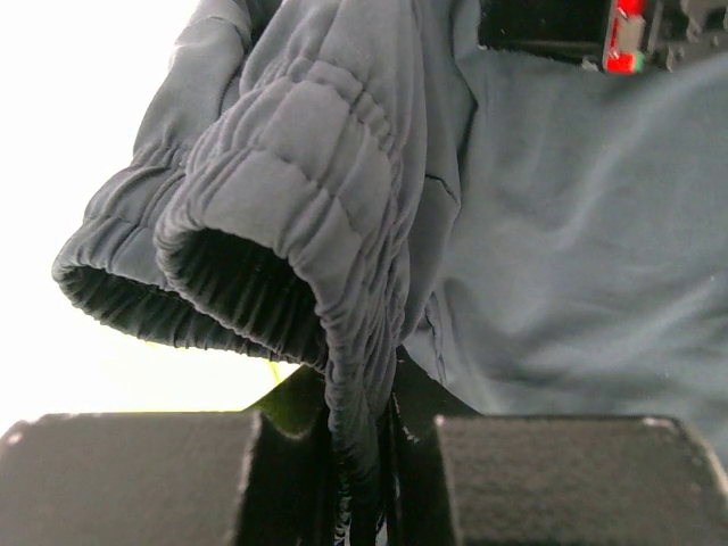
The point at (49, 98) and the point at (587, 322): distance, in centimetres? ~44.9 cm
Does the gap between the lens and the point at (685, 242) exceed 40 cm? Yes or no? No
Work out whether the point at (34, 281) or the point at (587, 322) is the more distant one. The point at (34, 281)
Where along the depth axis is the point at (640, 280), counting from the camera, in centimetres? ~20.6 cm
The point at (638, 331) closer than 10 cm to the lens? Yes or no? No
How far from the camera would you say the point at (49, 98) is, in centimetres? ~38.0 cm
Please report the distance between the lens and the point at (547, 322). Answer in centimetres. ~23.4 cm
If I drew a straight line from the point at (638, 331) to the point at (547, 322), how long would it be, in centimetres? ~4.2 cm
